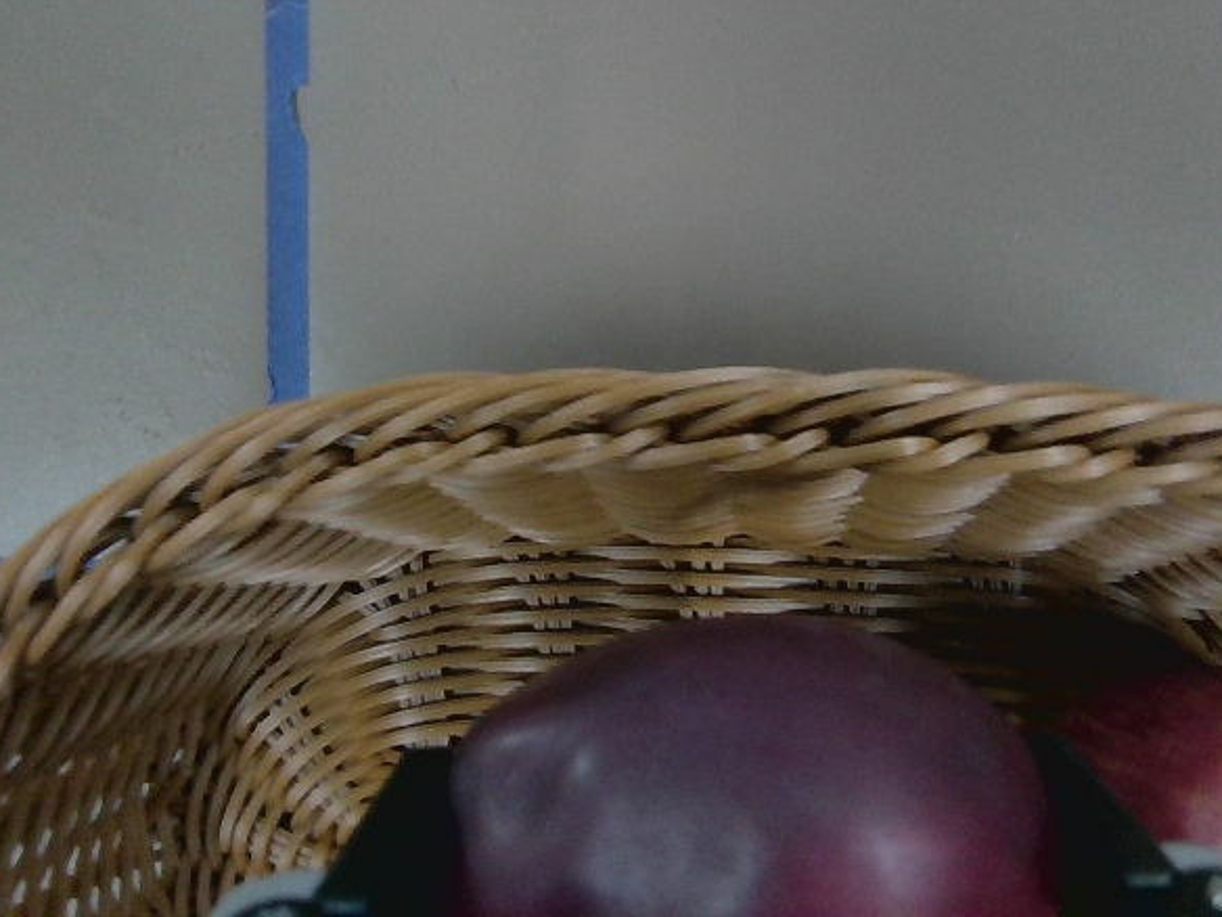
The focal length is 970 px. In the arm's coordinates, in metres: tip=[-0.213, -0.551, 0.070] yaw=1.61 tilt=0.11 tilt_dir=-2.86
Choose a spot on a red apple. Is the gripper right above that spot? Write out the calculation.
Red apple: pixel (737, 765)
Spot straight below the gripper: (724, 771)
Offset right in the picture ≈ 0.000 m
Offset up in the picture ≈ 0.012 m
Picture right, in the arm's axes = (cos(yaw), sin(yaw)) = (cos(1.61), sin(1.61)) = (-0.039, 0.999)
Picture up, in the arm's axes = (-sin(yaw), cos(yaw)) = (-0.999, -0.039)
Move = offset right * picture right + offset up * picture up = 0.000 * (-0.039, 0.999) + 0.012 * (-0.999, -0.039) = (-0.012, 0.000) m
Target = tip + move = (-0.213, -0.551) + (-0.012, 0.000) = (-0.225, -0.551) m
Length of the move = sqrt((-0.012)^2 + 0.000^2) = 0.012 m
Lined up (within 0.02 m)? 0.012 < 0.02, so yes
